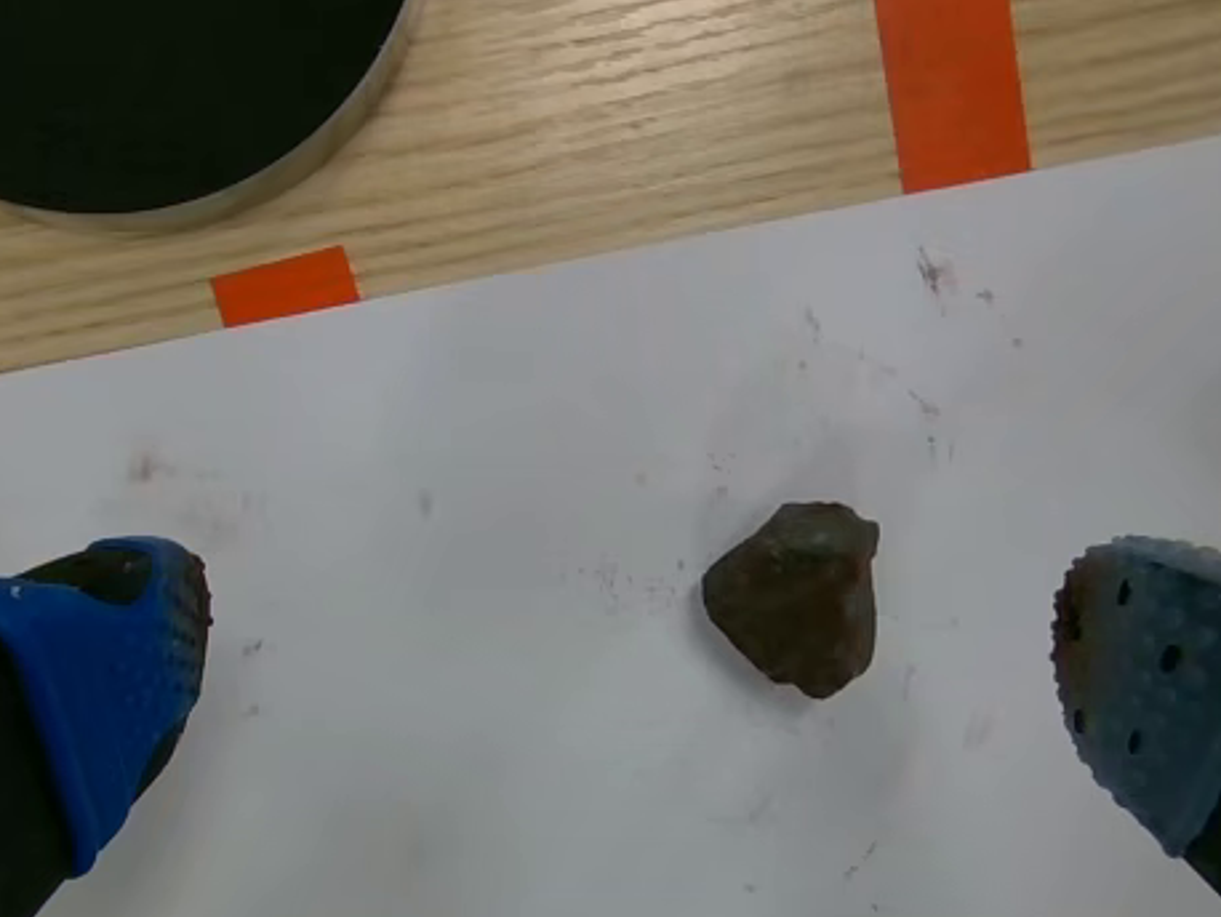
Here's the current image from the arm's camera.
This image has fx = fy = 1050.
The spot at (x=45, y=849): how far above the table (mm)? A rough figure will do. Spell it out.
seventy-one millimetres
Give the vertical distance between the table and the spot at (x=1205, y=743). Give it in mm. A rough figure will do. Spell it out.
seventy-six millimetres
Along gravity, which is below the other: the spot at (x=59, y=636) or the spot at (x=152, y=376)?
the spot at (x=152, y=376)
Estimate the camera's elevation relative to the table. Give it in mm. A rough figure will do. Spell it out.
one hundred fifty-eight millimetres
